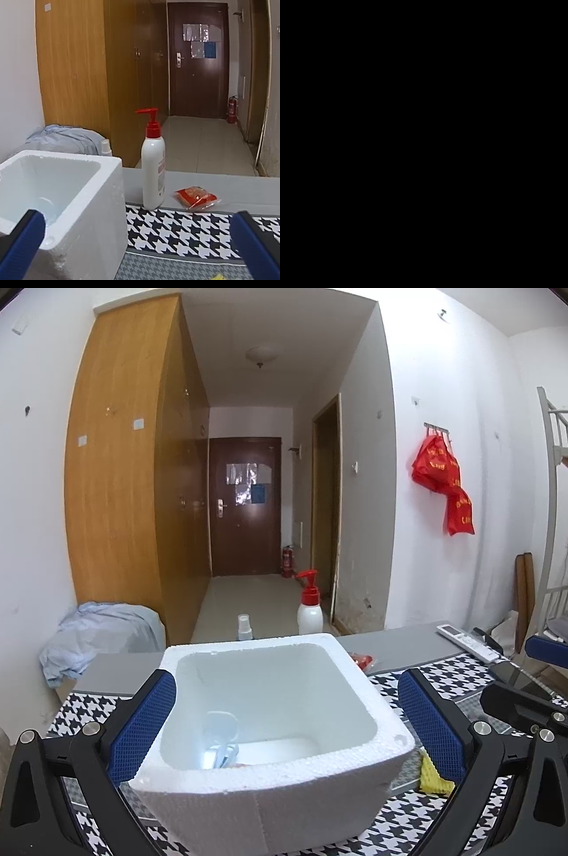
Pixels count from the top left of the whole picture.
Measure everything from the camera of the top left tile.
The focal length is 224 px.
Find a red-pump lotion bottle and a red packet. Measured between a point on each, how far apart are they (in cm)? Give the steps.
Red-pump lotion bottle: at (153, 169), depth ~ 40.6 cm
Red packet: at (197, 196), depth ~ 43.1 cm
Gap in the image plane ~ 10.8 cm
Depth gap = 43.1 - 40.6 = 2.5 cm
Total distance = sqrt(gap in the image plane**2 + depth gap**2) = sqrt(10.8**2 + 2.5**2) = 11.1 cm
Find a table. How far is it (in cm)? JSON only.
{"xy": [239, 187], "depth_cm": 48.7}
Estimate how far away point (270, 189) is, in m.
0.468
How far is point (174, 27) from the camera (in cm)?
336.5
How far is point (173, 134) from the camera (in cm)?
310.8
